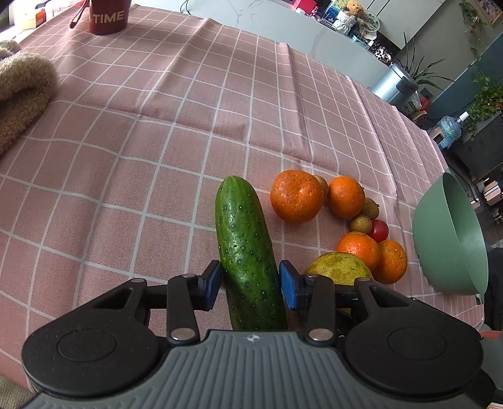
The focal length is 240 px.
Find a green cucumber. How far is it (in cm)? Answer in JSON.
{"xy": [245, 246], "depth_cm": 13.9}
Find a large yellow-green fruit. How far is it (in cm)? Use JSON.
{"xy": [343, 267], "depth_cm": 15.4}
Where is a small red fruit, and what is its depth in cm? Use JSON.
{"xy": [379, 232], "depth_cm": 22.8}
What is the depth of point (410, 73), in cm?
142.3
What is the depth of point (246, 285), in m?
0.131
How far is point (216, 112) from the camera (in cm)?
23.7
